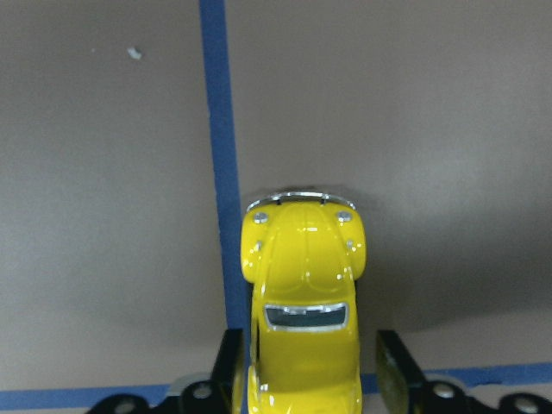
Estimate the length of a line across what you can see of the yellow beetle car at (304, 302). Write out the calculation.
True size ≈ 3.6 cm
Edge pixels: (252, 302), (354, 302)
Size in pixels = 354 − 252 = 102 px
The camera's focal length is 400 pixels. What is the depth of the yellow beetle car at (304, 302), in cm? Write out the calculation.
Distance = focal length × true size ÷ size in pixels = 400 × 3.6 ÷ 102 = 14.1 cm
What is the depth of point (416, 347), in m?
0.18
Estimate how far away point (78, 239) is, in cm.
17.6
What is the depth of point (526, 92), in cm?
16.7
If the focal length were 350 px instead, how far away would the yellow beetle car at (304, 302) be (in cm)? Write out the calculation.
Distance = focal length × true size ÷ size in pixels = 350 × 3.6 ÷ 102 = 12.4 cm
